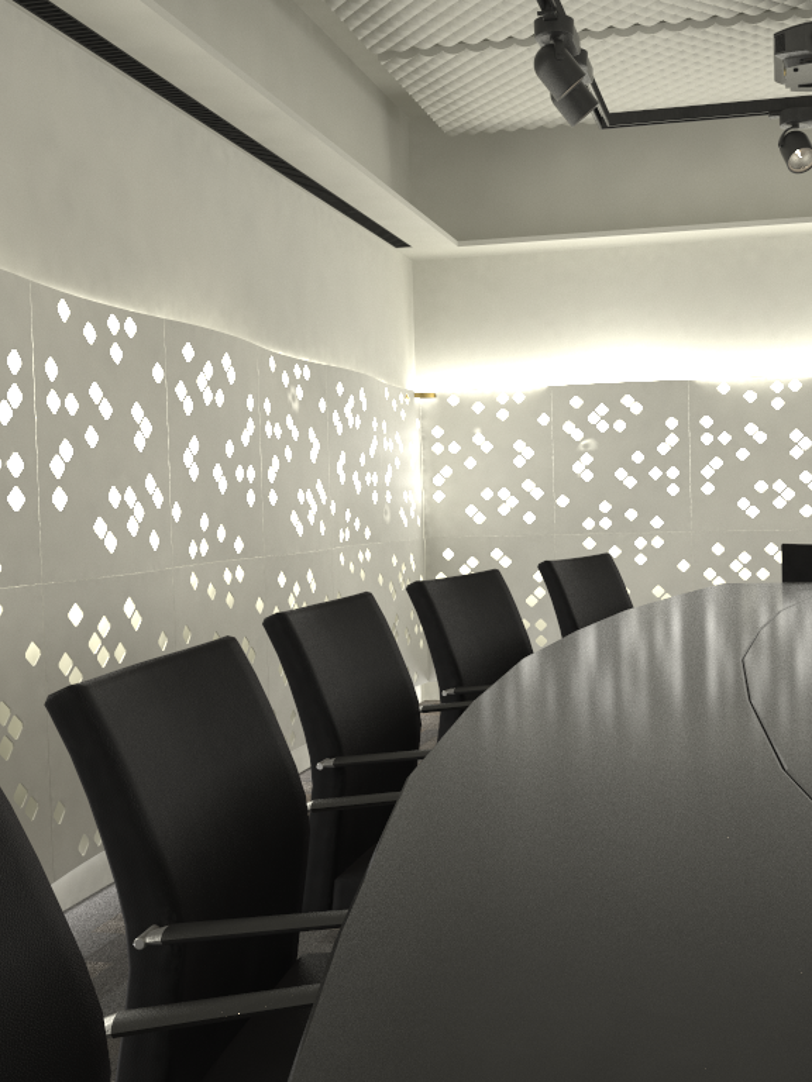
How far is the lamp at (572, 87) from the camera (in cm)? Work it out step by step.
Endpoints: (558, 38), (572, 125)
Real span ~ 22.8 cm
Span in pixels = sqrt((572 - 558)**2 + (125 - 38)**2) = 88 px
Focal length ~ 1250 px
Distance from the camera = focal length * real span / span in pixels = 1250 * 22.8 / 88 = 323.9 cm
